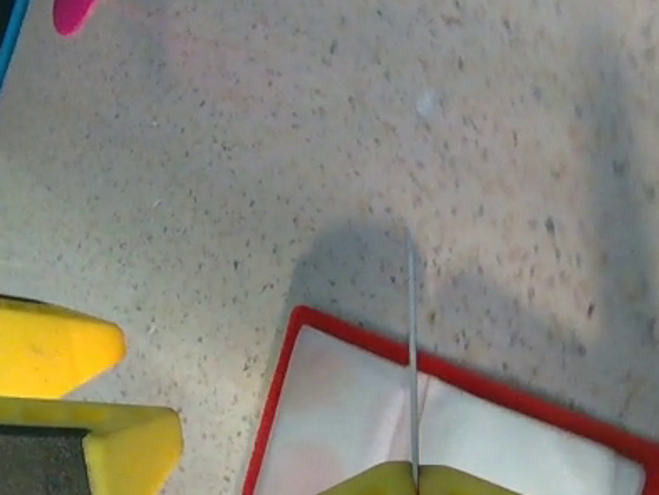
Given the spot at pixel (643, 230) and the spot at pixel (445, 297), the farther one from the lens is the spot at pixel (445, 297).
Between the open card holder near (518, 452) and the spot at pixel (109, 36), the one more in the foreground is the open card holder near (518, 452).
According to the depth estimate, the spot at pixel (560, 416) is 18.1 centimetres from the camera.
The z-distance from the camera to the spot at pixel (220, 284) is 31.2 centimetres.
